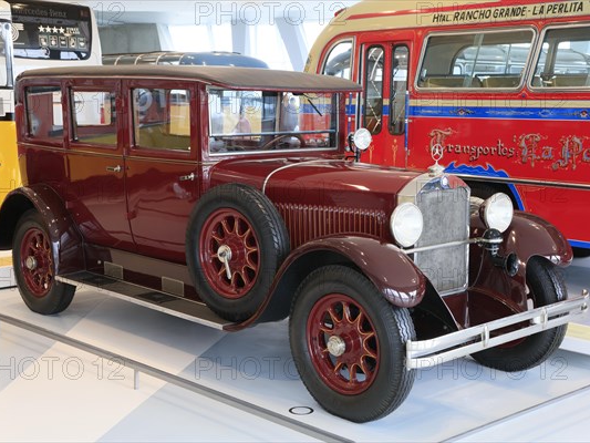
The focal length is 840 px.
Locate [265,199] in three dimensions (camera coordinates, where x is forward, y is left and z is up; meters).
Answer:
(4.45, 0.16, 0.11)

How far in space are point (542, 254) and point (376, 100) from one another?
386 centimetres

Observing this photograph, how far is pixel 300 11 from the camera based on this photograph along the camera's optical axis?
65.6ft

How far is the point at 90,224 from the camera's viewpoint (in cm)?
571

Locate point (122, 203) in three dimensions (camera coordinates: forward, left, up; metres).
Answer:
(5.41, 1.11, 0.12)

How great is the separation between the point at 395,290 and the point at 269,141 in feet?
5.79

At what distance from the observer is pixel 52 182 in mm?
5943

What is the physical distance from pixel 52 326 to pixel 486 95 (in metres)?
3.97

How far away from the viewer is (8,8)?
897 cm

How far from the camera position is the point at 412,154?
7751 millimetres

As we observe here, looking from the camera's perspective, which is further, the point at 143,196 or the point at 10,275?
the point at 10,275

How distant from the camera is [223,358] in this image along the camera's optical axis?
5028mm

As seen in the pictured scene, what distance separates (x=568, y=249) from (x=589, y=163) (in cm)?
207

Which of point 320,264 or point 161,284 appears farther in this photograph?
point 161,284

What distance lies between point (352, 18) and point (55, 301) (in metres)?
4.17

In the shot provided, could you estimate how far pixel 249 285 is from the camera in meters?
4.54

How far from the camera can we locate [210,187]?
4884 millimetres

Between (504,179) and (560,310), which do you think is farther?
(504,179)

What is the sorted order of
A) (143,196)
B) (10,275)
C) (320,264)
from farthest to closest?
(10,275) → (143,196) → (320,264)

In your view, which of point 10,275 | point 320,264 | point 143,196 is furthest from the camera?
point 10,275

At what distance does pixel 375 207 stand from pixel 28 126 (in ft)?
10.1

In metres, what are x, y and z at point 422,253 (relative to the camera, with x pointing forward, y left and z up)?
(4.40, -0.67, -0.17)

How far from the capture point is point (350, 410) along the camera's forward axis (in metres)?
3.99
